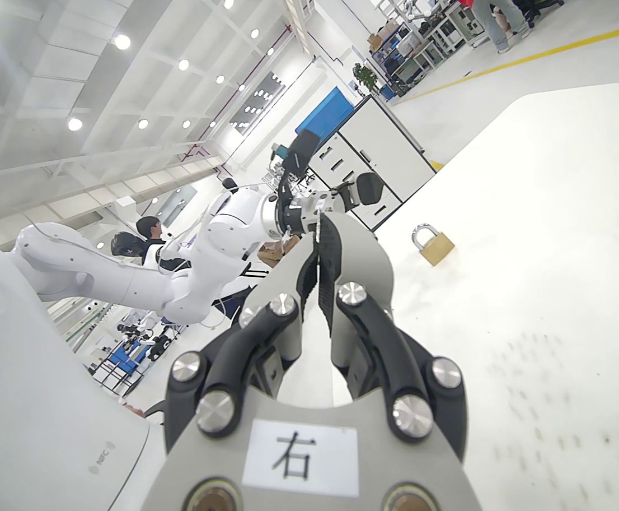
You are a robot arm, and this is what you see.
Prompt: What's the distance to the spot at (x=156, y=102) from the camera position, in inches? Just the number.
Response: 170

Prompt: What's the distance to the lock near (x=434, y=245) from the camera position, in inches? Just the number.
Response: 16

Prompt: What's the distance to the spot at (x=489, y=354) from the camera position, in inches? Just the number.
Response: 10

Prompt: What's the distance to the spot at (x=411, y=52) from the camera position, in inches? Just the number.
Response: 202

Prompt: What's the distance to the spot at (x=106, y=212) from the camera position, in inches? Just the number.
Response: 199

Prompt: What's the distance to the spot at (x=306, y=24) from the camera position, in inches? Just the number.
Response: 219

